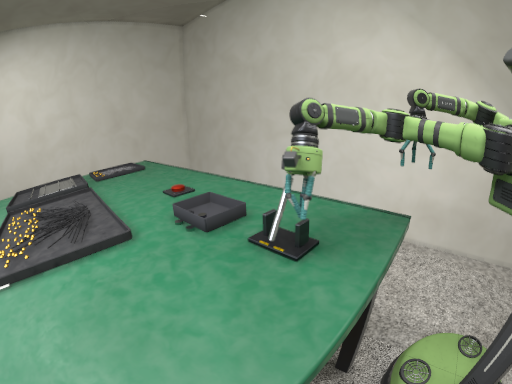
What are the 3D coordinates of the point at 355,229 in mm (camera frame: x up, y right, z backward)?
(-116, 308, -712)

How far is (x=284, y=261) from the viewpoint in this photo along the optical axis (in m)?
0.583

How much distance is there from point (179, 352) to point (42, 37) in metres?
3.930

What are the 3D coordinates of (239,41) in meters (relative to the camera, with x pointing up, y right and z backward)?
(1.919, -0.210, -2.724)

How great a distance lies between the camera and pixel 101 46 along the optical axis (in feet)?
8.547

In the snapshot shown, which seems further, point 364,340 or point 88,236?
point 364,340

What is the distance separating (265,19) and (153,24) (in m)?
2.017

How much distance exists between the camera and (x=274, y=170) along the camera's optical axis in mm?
2914

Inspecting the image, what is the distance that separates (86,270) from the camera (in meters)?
0.535

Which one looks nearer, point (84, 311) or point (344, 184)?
point (84, 311)

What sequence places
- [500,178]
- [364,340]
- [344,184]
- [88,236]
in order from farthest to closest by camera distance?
[344,184] → [364,340] → [88,236] → [500,178]

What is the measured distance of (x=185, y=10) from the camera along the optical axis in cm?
281.9

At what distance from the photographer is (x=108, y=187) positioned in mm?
1367

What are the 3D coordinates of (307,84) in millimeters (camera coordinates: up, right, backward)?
(1092, 523, -2294)

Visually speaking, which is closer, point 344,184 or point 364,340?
point 364,340

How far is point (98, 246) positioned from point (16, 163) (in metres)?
3.062

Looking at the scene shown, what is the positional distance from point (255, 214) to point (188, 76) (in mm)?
3582

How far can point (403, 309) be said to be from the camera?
1227 millimetres

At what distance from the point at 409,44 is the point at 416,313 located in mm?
2019

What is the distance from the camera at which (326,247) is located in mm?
630

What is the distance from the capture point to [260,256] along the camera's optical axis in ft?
2.006

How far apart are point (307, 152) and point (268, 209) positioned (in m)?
0.444

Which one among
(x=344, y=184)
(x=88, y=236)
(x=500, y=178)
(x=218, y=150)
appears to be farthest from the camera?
(x=218, y=150)
